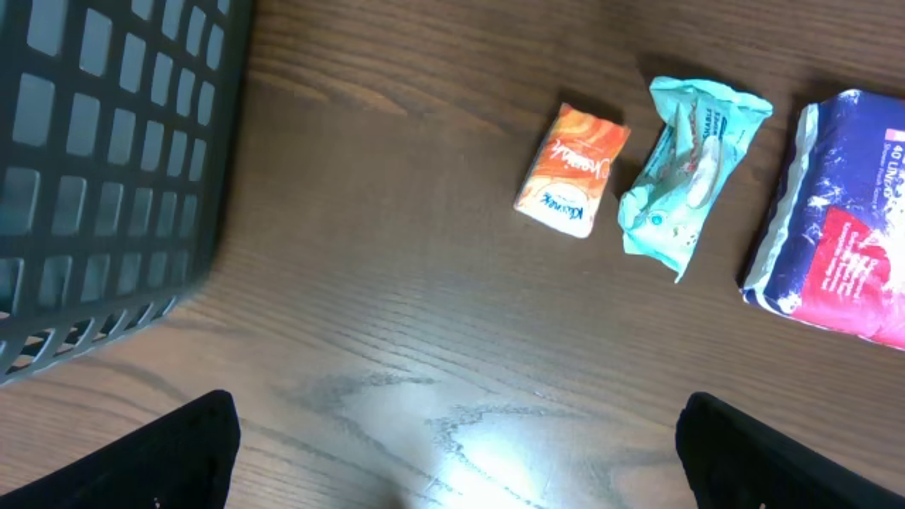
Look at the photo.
Input: From the wrist cam's point of view, where is the teal wrapper packet seen at [711, 115] relative to the gripper's aim, horizontally and vertically?
Output: 15.2 cm to the right and 2.8 cm up, roughly.
Input: How much lateral travel brings the tool tip in line with the little orange packet seen at [586, 140]?
Output: My estimate is 8.0 cm to the right.
Input: To have my jaws aim straight at the little orange packet seen at [586, 140], which way in my camera view: up or down?
Output: Up, in the image.
